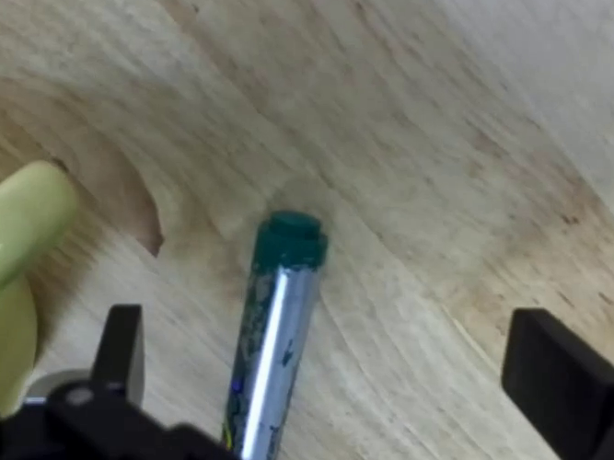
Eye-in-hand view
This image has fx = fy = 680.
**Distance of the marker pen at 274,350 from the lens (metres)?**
Around 0.186 metres

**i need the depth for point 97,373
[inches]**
Around 4.7 inches

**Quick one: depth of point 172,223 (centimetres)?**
Around 19.2 centimetres

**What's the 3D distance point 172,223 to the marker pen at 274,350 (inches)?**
Around 1.8 inches

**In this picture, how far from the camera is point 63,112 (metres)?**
Around 0.180 metres

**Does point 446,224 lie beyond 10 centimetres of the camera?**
Yes

